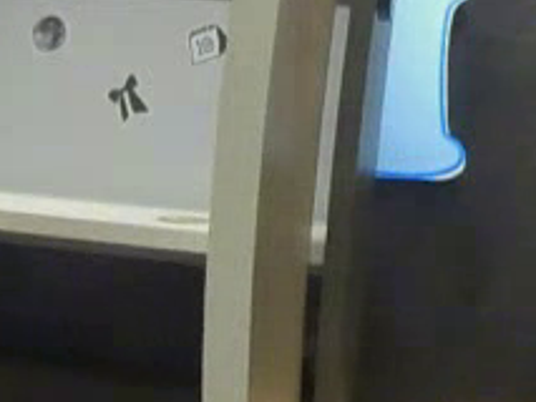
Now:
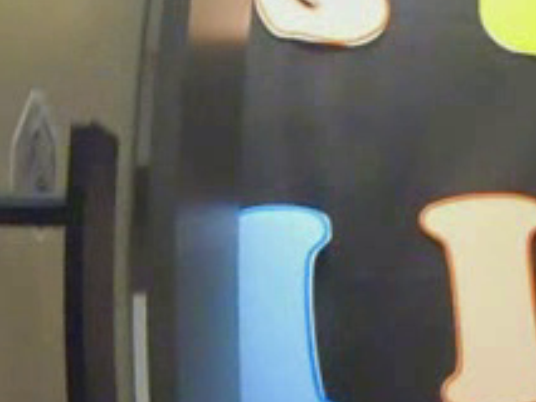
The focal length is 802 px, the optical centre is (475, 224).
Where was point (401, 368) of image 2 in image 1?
[519, 120]
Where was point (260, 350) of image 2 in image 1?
[400, 86]
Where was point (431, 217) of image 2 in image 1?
out of view
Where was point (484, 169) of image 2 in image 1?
out of view
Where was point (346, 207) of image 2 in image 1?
out of view
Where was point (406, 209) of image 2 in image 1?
out of view
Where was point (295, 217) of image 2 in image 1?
out of view
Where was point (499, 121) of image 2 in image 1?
out of view
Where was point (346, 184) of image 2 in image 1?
out of view
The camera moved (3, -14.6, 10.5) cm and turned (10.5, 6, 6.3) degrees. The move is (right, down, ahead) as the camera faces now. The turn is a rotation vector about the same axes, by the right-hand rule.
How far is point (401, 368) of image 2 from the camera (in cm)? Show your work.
Same point in image 1: (519, 120)
Lens distortion: too large to triangulate
Depth by eye ≈ 90.1 cm
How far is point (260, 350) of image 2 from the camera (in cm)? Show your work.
Same point in image 1: (400, 86)
Lens distortion: too large to triangulate
Depth by eye ≈ 80.3 cm
